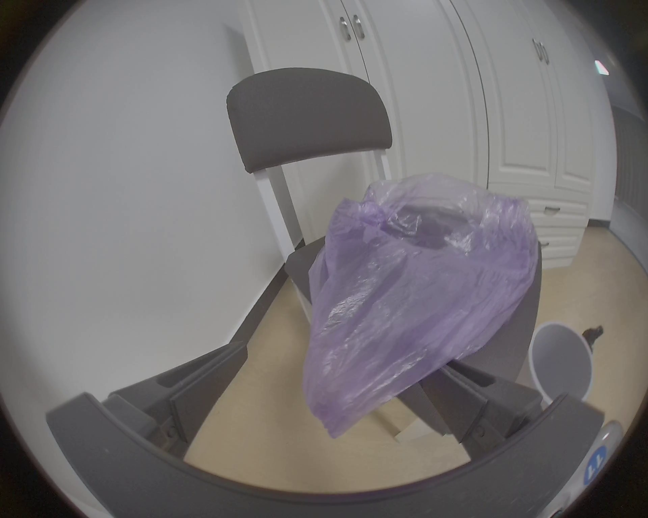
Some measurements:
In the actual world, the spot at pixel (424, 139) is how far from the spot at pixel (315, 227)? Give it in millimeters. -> 559 mm
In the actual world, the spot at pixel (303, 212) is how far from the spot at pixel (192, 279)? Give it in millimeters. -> 511 mm
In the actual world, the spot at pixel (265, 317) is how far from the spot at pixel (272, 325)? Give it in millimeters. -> 81 mm
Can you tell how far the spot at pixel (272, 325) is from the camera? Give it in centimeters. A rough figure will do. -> 76 cm
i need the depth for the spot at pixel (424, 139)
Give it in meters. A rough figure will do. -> 0.47 m
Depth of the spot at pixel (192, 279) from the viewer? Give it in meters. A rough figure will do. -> 0.50 m
